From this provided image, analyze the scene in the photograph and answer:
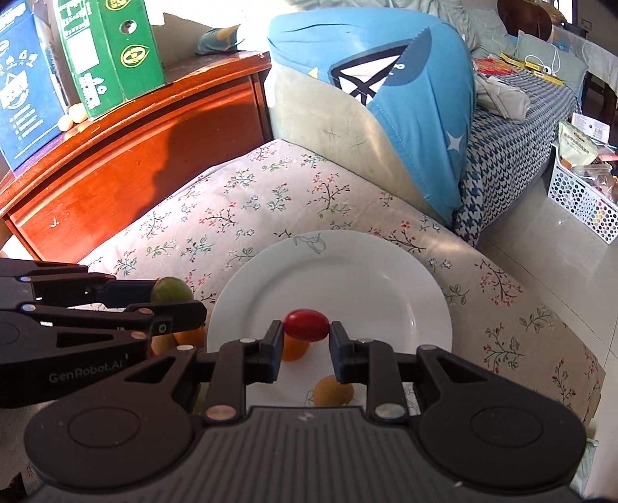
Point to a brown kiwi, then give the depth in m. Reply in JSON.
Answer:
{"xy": [333, 391], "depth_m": 0.177}

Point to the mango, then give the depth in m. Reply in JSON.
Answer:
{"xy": [170, 290], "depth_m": 0.167}

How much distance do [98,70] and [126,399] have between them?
1.211 ft

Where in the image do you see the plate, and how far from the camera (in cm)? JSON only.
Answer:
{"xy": [348, 271], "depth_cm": 26.4}

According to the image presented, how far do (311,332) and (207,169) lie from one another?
14.54 inches

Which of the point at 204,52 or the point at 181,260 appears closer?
the point at 181,260

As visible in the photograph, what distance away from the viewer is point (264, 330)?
0.785ft

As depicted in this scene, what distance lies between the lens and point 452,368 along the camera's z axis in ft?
0.245

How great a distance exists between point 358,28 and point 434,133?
0.440ft

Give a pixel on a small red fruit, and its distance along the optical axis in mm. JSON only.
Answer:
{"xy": [306, 324], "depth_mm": 141}

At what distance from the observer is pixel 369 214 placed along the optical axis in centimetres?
30.8

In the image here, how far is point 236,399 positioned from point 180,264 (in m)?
0.279

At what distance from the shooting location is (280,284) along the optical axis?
265 millimetres

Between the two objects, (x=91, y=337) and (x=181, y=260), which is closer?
(x=91, y=337)

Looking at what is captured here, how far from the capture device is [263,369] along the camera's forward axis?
9.4 centimetres

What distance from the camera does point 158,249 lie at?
33.3cm

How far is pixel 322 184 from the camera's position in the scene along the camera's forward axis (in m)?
0.354

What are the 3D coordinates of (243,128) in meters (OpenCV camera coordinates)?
(-0.099, -0.212, 0.424)

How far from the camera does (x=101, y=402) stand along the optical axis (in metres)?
0.049

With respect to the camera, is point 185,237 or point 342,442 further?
point 185,237

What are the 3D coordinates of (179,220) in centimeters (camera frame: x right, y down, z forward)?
(-17.0, -5.3, 36.1)
